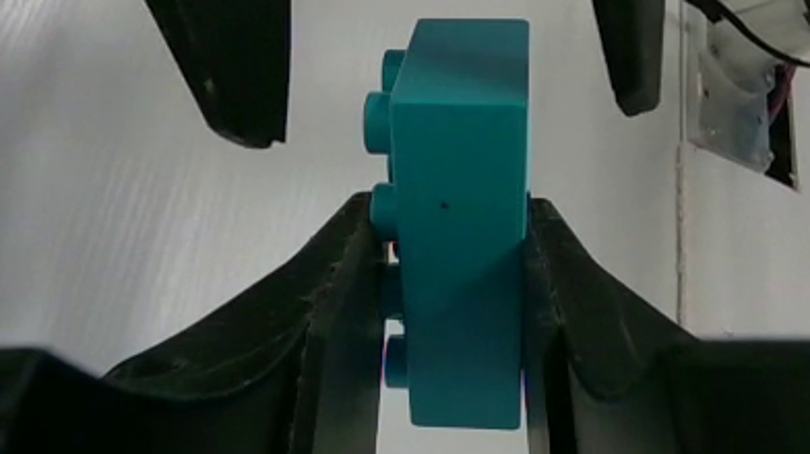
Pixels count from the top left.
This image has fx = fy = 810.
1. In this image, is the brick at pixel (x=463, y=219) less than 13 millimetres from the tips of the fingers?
Nope.
